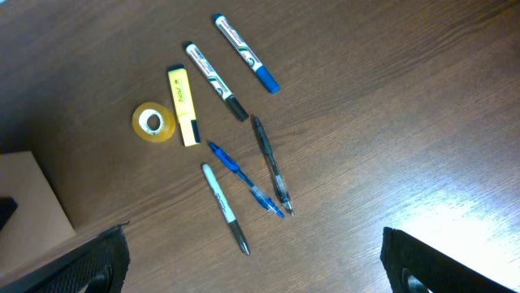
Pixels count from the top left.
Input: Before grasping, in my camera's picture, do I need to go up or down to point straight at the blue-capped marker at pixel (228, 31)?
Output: up
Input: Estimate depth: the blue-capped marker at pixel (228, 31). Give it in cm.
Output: 36.8
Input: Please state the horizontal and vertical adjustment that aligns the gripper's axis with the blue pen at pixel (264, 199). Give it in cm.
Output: 0.8 to the right, then 14.4 down
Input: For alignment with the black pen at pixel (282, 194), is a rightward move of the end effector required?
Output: Yes.
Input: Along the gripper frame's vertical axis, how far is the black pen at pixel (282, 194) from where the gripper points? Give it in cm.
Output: 13.8 down
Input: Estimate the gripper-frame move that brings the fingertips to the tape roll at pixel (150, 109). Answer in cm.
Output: 15.1 to the left, then 3.5 down, then 28.2 forward
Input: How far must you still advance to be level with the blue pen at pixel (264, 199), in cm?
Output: 22.4
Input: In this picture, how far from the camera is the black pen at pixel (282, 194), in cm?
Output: 35.8
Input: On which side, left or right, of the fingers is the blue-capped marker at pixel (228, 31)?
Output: left
